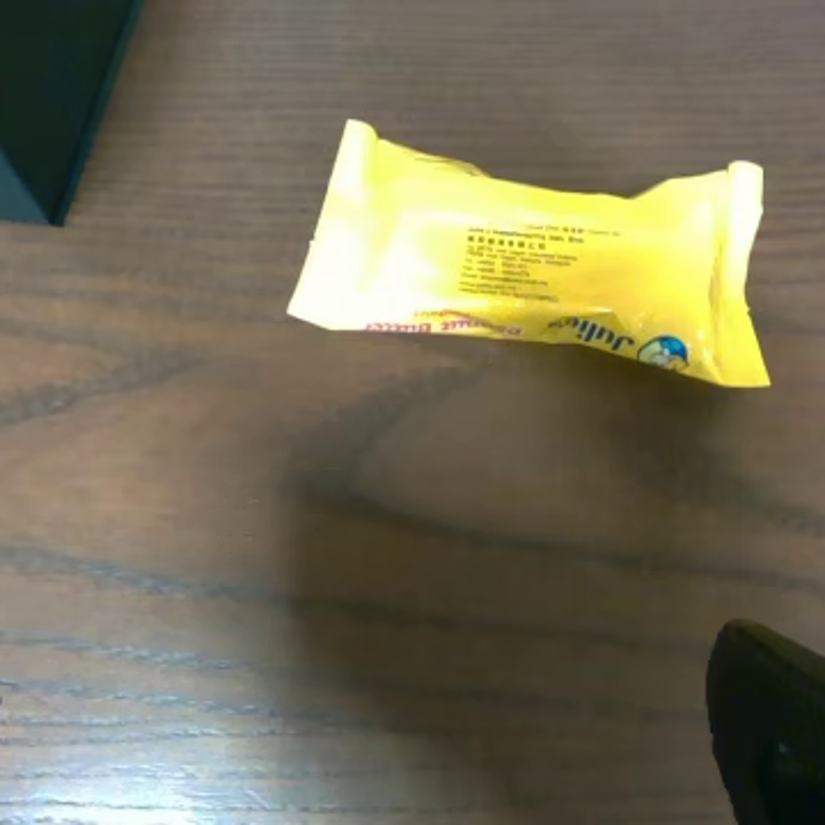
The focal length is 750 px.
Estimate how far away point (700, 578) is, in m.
0.194
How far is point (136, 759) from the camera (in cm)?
18.3
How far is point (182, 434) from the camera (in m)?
0.210
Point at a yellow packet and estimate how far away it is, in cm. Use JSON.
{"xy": [457, 253], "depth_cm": 20.2}
